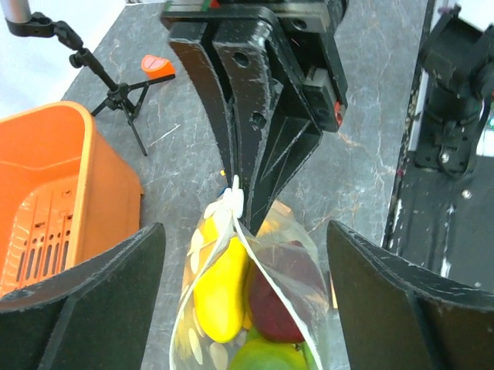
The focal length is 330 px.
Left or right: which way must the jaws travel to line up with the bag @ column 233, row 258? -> left
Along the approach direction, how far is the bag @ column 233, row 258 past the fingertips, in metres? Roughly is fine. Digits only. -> 0.06
